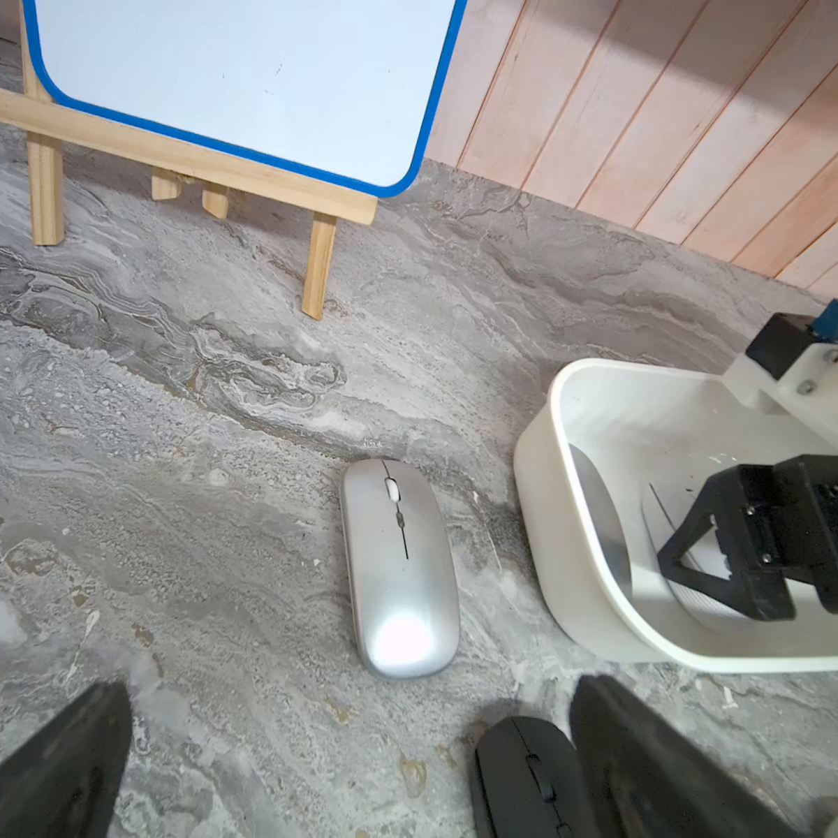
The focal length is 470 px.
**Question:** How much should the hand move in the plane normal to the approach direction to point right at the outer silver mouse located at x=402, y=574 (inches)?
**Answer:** 1.0 to the right, 3.0 down

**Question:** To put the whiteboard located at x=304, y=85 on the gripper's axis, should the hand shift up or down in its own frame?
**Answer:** up

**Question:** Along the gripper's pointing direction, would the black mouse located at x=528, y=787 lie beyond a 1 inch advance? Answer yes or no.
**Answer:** yes

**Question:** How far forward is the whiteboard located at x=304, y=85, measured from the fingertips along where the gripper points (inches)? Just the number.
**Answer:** 9.2

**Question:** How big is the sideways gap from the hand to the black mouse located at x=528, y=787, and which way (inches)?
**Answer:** 3.0 to the right

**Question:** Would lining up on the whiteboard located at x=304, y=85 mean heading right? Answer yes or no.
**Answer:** no

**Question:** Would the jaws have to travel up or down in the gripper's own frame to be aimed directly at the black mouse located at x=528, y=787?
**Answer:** down

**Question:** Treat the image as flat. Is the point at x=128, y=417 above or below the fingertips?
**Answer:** above

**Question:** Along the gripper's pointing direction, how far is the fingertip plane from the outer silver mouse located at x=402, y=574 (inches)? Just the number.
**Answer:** 4.5

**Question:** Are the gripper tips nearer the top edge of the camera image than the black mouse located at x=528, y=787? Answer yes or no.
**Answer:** yes

